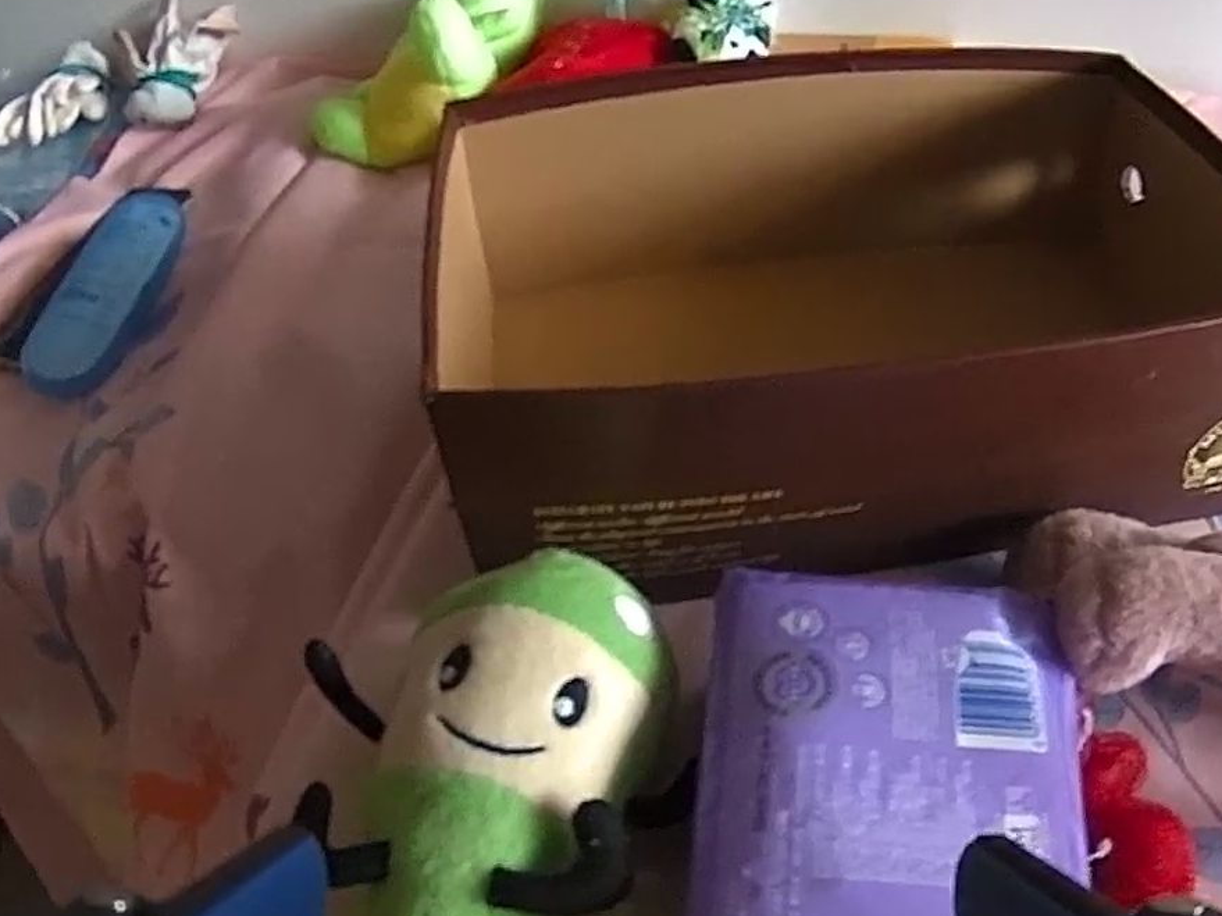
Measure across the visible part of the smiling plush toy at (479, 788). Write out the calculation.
Physical size ≈ 8.5 cm
Edge pixels: (370, 832), (666, 715)
Size in the image = √((666 - 370)² + (832 - 715)²) = 318 px
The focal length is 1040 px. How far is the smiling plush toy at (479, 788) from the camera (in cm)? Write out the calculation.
Depth = focal length × physical size / size in the image = 1040 × 8.5 / 318 = 27.8 cm
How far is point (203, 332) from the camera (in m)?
0.496
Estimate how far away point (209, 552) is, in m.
0.420
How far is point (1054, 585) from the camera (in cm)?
31.1
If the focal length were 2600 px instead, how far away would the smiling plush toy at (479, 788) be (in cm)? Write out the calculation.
Depth = focal length × physical size / size in the image = 2600 × 8.5 / 318 = 69.5 cm
